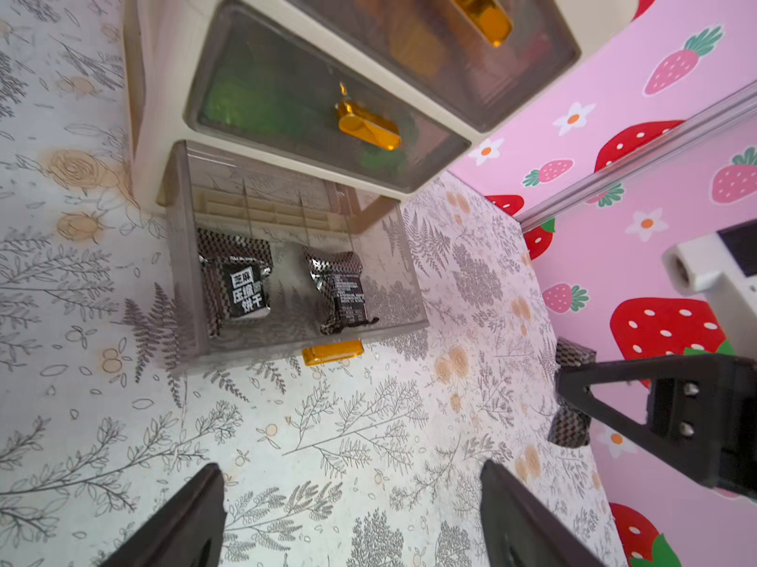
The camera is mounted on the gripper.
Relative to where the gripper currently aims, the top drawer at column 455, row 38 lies 2 in to the right and 5 in up.
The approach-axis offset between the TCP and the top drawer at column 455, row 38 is 5 in.
